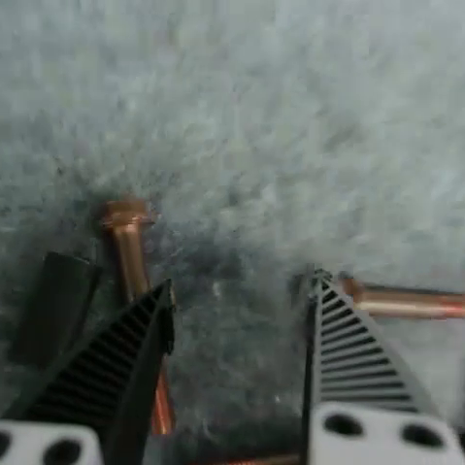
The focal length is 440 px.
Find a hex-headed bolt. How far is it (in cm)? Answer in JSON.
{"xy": [128, 251], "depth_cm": 13.9}
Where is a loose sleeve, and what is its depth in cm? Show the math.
Location: (57, 308)
Edge pixels: (34, 368), (75, 257)
Span in pixels = √((75 - 34)² + (368 - 257)²) = 118 px
Actual span ≈ 3.3 cm
Depth = focal length × actual span / span in pixels = 440 × 3.3 / 118 = 12.3 cm
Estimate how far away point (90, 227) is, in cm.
14.8
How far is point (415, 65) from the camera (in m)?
0.205
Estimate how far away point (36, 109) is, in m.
0.156
